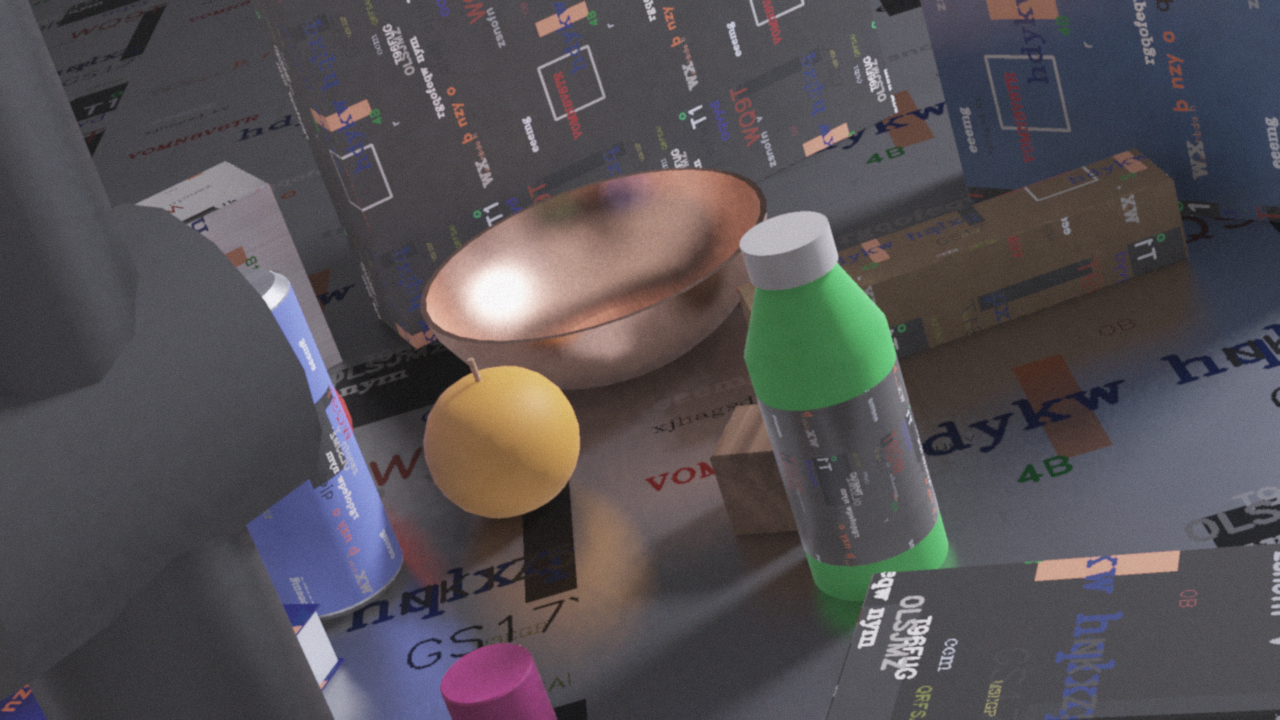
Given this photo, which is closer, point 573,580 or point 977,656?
point 977,656

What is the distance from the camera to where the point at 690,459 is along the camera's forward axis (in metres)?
0.838

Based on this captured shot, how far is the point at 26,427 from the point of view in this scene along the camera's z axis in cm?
50.4

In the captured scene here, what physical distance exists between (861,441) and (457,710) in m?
0.159

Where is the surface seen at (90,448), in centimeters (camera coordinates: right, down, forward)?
(-13.6, 2.2, 51.1)

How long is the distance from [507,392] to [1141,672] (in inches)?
13.69

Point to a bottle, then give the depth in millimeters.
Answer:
(836, 411), 680 millimeters

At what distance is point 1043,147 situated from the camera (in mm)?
927

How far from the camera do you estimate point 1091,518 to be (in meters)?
0.718

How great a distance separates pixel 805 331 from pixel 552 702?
16.0 cm

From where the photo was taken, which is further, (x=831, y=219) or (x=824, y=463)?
(x=831, y=219)

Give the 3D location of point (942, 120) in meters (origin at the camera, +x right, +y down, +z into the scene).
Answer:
(0.157, -0.124, 1.069)

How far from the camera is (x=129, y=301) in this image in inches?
20.71

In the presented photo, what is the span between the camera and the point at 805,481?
69.8 centimetres

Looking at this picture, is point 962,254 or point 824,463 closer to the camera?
point 824,463

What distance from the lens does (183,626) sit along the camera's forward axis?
547 millimetres

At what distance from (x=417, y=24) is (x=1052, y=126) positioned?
11.64 inches

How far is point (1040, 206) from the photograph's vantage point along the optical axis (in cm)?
85.8
